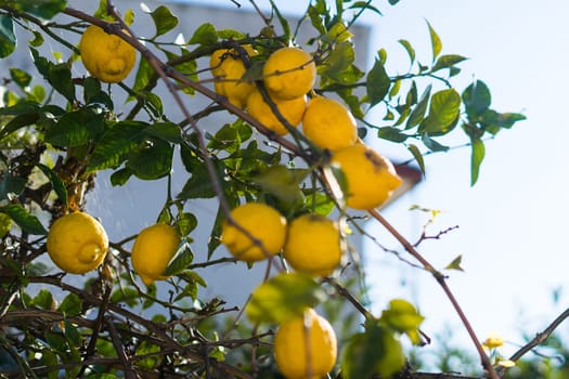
Work out how far the citrus fruit at (365, 175) is from the camera's viewpoint.
A. 3.17 metres
B. 1.46 metres
C. 6.87 metres
Answer: B
Which is further into the scene, the spot at pixel (156, 161) or the green leaf at (283, 298)?
A. the spot at pixel (156, 161)
B. the green leaf at (283, 298)
Answer: A
How far is the green leaf at (283, 298) away from the citrus fruit at (365, 175)?
A. 0.43 metres
B. 0.24 metres
C. 1.38 metres
D. 0.77 metres
Answer: B
The spot at pixel (460, 97) is less than 1 metre from camera, true?
A. No
B. Yes
Answer: A
The spot at pixel (418, 120) is how far from the camera?
A. 1.87 metres
B. 0.51 metres
C. 0.98 metres
Answer: A
